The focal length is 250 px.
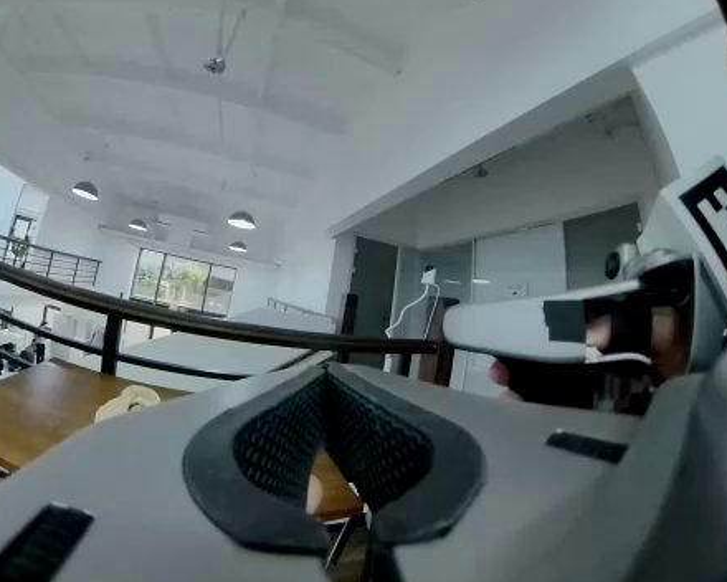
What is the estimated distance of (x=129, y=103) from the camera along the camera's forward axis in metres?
2.115

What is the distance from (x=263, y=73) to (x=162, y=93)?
1.662 m

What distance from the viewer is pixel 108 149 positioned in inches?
116.41

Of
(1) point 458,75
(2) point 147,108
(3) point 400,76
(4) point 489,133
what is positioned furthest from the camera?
(2) point 147,108

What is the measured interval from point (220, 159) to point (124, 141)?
2.058 metres

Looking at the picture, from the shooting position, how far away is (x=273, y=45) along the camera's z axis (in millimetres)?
1715

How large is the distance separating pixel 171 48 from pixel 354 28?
2187mm

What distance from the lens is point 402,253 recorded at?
14.681 ft

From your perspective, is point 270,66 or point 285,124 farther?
point 285,124

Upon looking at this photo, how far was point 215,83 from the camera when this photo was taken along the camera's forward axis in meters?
2.161

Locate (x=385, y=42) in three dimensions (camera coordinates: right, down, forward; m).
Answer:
(0.314, -2.367, 1.712)

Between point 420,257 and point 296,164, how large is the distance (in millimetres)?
2903

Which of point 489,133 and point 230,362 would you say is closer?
point 489,133

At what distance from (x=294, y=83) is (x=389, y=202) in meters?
1.973

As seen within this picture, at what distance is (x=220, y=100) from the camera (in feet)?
7.856

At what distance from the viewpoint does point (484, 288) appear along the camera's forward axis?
343.2 cm

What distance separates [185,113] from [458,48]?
12.419 feet

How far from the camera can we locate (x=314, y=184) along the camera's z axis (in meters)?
4.251

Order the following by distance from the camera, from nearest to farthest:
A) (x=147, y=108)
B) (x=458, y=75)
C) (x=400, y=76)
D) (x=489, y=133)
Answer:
(x=489, y=133) → (x=458, y=75) → (x=400, y=76) → (x=147, y=108)

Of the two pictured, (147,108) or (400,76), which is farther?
(147,108)

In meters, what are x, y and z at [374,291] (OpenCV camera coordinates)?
(0.181, 0.016, 4.214)

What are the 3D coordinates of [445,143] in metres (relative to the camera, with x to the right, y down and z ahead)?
(0.574, -0.958, 1.462)

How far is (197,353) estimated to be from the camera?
199.4cm
